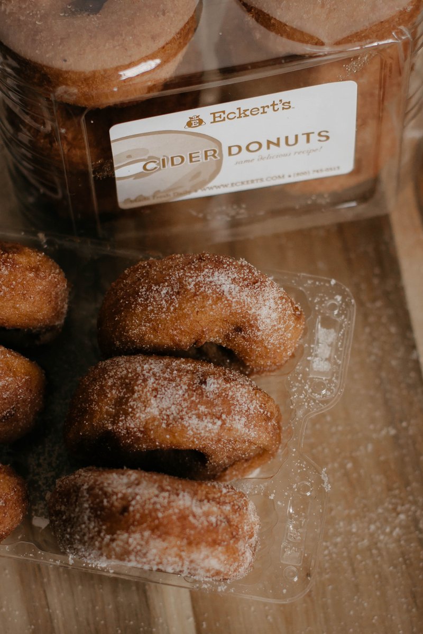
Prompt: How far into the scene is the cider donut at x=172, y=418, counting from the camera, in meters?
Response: 0.44 m

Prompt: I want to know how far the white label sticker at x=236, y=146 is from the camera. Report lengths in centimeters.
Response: 49 cm

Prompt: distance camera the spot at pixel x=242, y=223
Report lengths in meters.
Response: 0.55 m

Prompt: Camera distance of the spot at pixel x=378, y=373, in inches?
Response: 21 in

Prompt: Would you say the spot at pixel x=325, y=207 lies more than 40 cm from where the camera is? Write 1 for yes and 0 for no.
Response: 1

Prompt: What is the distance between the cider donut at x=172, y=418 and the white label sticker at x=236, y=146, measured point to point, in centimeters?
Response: 13 cm

